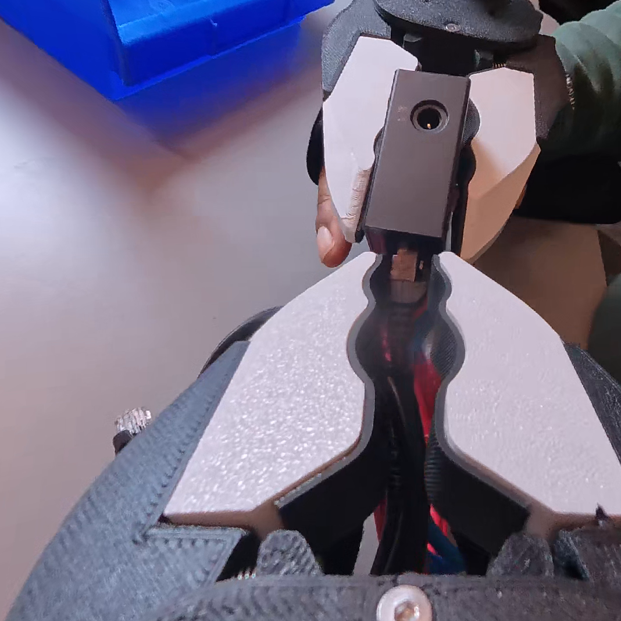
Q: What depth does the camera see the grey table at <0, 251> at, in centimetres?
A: 24.8 centimetres.
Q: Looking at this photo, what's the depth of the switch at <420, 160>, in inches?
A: 5.2 inches.
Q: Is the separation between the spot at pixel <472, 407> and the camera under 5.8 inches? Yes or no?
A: Yes.
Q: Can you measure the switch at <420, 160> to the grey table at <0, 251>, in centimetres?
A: 20.5 centimetres.
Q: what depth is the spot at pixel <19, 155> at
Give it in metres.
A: 0.274 metres.
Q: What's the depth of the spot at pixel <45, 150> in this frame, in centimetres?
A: 27.9 centimetres.
